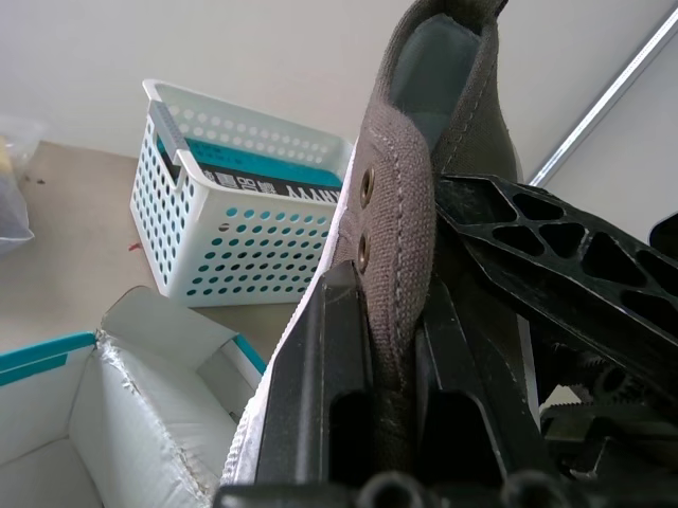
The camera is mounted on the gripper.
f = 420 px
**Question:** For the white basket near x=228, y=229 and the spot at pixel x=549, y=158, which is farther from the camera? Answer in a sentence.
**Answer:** Between the white basket near x=228, y=229 and the spot at pixel x=549, y=158, the one lying at greater depth is the spot at pixel x=549, y=158.

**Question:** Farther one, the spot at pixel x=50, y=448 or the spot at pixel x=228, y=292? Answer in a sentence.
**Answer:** Comparing the spot at pixel x=228, y=292 and the spot at pixel x=50, y=448, the more distant object is the spot at pixel x=228, y=292.

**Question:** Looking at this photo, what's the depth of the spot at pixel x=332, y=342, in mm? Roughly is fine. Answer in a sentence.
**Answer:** The distance from the camera to the spot at pixel x=332, y=342 is 61 millimeters.

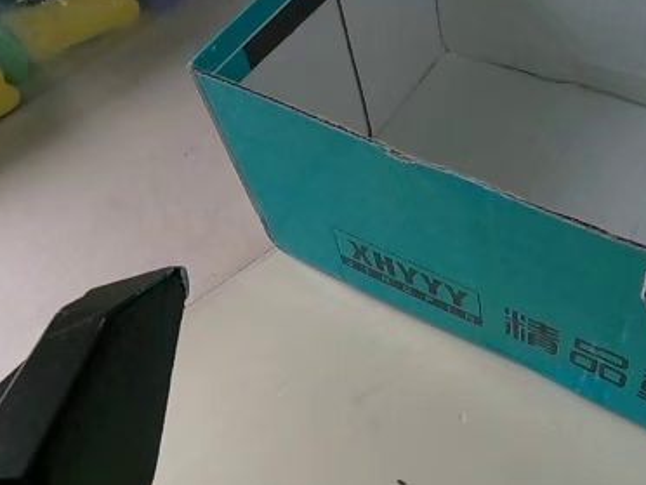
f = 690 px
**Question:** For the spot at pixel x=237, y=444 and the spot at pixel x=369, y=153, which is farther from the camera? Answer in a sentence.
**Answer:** Between the spot at pixel x=237, y=444 and the spot at pixel x=369, y=153, the one lying at greater depth is the spot at pixel x=237, y=444.

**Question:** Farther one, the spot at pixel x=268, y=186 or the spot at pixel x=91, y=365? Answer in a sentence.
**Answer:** Comparing the spot at pixel x=91, y=365 and the spot at pixel x=268, y=186, the more distant object is the spot at pixel x=268, y=186.

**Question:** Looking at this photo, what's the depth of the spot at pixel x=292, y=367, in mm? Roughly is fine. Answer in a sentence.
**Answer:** The distance from the camera to the spot at pixel x=292, y=367 is 243 millimeters.

